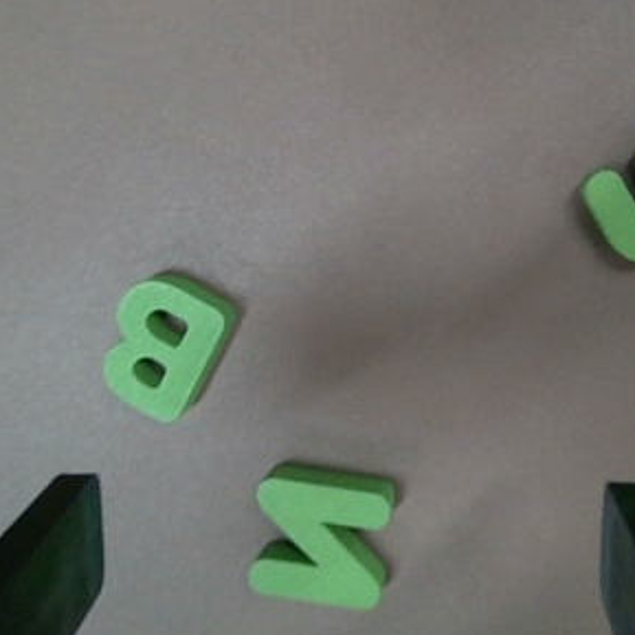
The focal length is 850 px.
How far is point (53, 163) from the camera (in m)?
0.205
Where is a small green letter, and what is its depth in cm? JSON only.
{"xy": [176, 324], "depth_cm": 20.5}
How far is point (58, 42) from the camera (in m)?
0.203
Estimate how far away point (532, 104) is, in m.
0.197
